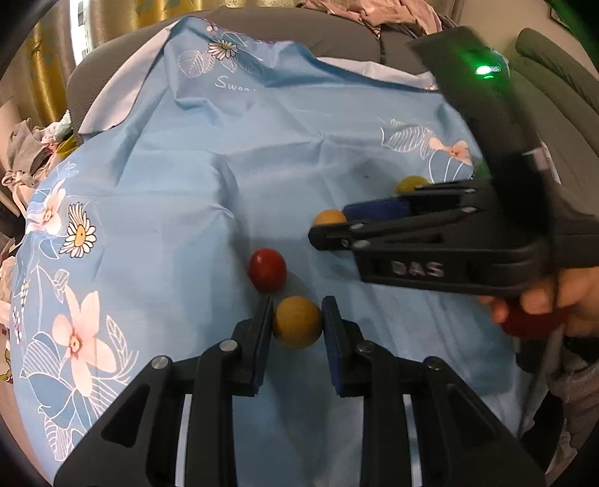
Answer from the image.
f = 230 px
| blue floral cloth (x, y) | (210,195) |
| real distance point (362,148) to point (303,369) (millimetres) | 231 |
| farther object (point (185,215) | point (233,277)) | point (185,215) |
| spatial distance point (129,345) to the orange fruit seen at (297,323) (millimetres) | 125 |
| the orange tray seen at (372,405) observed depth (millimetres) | not visible |
